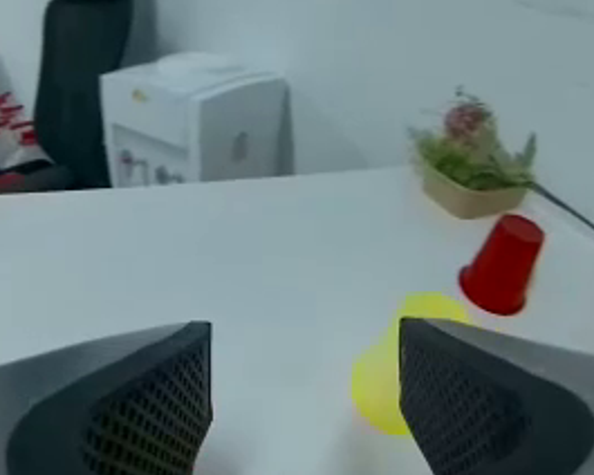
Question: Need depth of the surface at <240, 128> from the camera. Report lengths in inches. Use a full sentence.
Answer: Looking through the camera, the surface at <240, 128> is about 25.6 inches away.

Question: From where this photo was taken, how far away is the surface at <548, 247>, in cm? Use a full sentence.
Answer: From the viewpoint of this photo, the surface at <548, 247> is 38.6 centimeters away.

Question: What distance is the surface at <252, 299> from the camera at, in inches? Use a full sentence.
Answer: From the viewpoint of this photo, the surface at <252, 299> is 12.0 inches away.

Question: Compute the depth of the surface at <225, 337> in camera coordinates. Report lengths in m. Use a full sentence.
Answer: Looking through the camera, the surface at <225, 337> is about 0.270 meters away.

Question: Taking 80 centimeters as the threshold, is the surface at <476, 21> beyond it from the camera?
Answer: no

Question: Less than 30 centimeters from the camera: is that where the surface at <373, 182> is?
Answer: no

